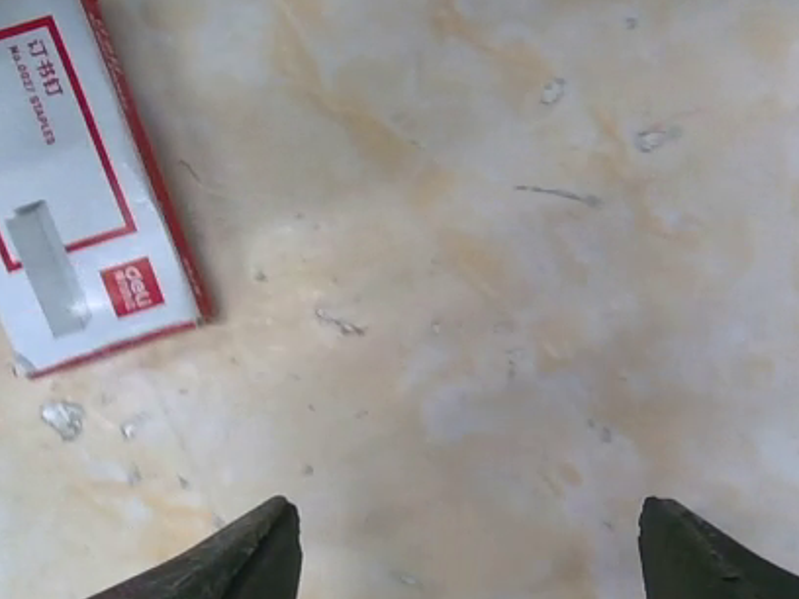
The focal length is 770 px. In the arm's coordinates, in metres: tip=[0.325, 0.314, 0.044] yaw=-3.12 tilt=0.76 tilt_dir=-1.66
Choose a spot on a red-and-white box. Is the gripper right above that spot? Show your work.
Red-and-white box: at (16, 91)
Spot straight below the gripper: (462, 481)
Error right in the picture ≈ -0.088 m
Error up in the picture ≈ 0.081 m
Picture right, in the arm's axes = (cos(yaw), sin(yaw)) = (cos(-3.12), sin(-3.12)) = (-1.000, -0.022)
Picture up, in the arm's axes = (-sin(yaw), cos(yaw)) = (0.022, -1.000)
Move = error right * picture right + error up * picture up = -0.088 * (-1.000, -0.022) + 0.081 * (0.022, -1.000) = (0.090, -0.079) m
New position = tip + move = (0.325, 0.314) + (0.090, -0.079) = (0.415, 0.235) m
Distance to move = sqrt(0.090^2 + (-0.079)^2) = 0.120 m
Lined up (within 0.02 m)? 0.120 >= 0.02, so no
